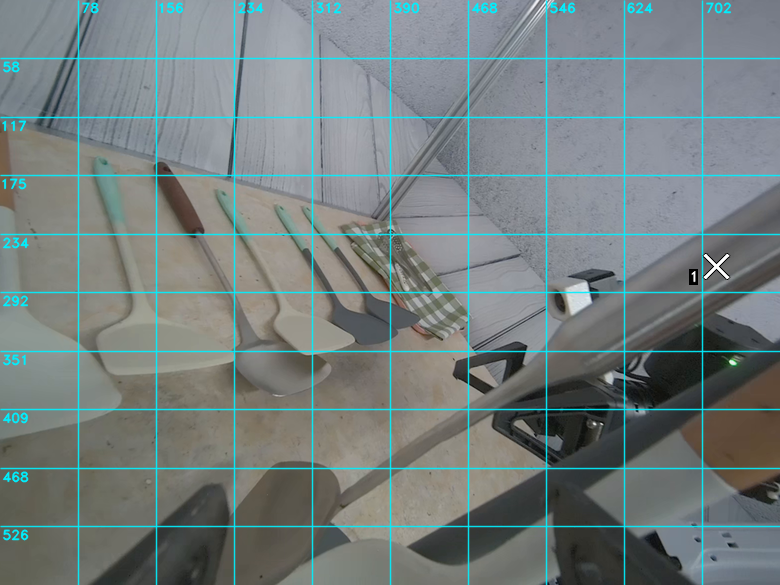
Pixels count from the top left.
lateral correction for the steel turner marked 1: right 3.9 inches
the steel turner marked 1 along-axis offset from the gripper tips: 1.2 inches
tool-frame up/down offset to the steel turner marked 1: up 2.1 inches
